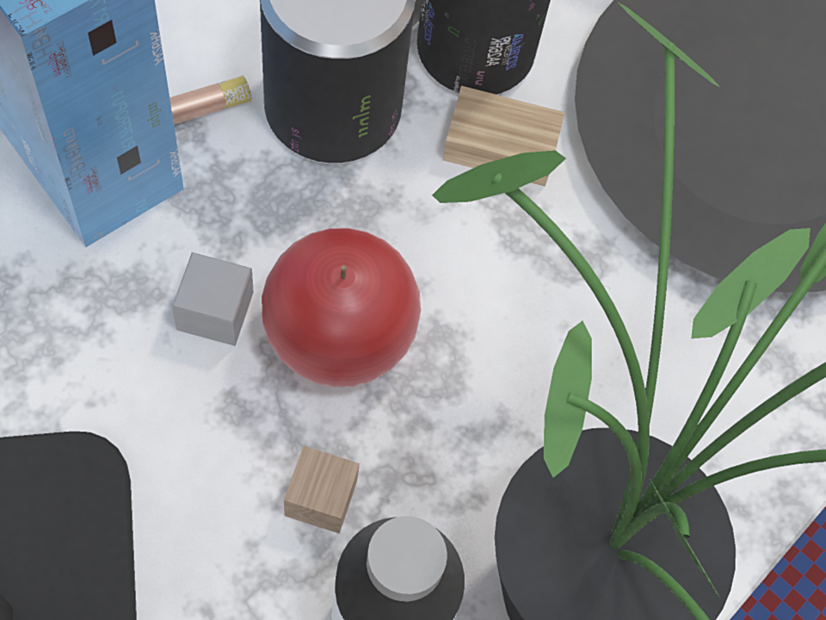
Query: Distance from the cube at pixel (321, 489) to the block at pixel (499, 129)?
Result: Straight line: 217 mm.
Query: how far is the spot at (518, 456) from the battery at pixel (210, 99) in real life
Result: ~247 mm
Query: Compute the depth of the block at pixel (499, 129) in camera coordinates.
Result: Depth: 770 mm.
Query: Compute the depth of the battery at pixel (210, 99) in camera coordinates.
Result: About 775 mm.
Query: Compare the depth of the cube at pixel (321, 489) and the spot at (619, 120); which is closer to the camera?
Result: The cube at pixel (321, 489) sits closer.
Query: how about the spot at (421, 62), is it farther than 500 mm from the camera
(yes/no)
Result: Yes.
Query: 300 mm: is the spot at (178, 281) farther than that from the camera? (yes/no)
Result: Yes.
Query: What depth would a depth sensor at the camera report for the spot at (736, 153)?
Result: The camera is 796 mm from the spot at (736, 153).
